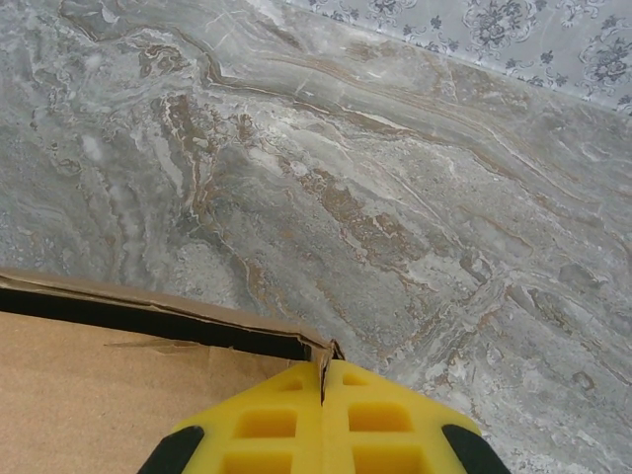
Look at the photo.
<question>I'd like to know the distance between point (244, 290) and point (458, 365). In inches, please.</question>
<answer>6.4 inches</answer>
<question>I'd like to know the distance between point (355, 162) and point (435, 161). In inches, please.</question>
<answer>2.8 inches</answer>
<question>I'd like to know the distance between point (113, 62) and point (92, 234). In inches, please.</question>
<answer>7.7 inches</answer>
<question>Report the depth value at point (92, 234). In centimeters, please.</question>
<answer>The camera is 30.8 centimeters from point (92, 234).</answer>
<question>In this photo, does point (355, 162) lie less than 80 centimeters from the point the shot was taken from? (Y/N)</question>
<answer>Y</answer>
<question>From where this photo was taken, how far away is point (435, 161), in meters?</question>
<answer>Maybe 0.344 meters.</answer>
